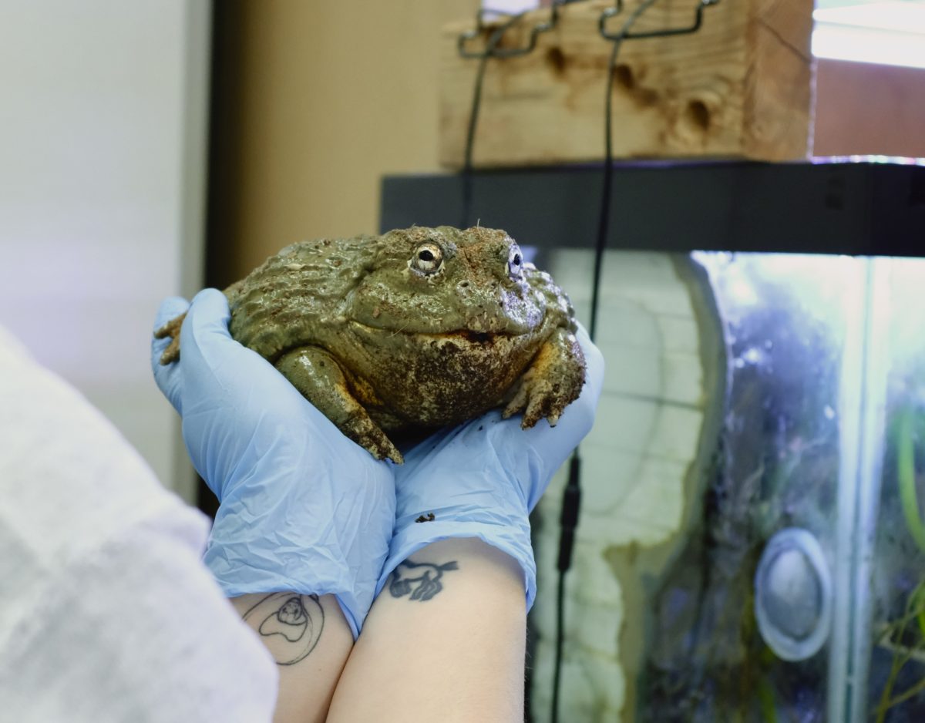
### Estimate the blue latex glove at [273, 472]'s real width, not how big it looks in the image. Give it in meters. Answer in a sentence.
The blue latex glove at [273, 472] is roughly 0.09 m across.

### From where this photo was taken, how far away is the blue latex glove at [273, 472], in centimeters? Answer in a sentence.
Measured from the camera, the blue latex glove at [273, 472] is 68 cm away.

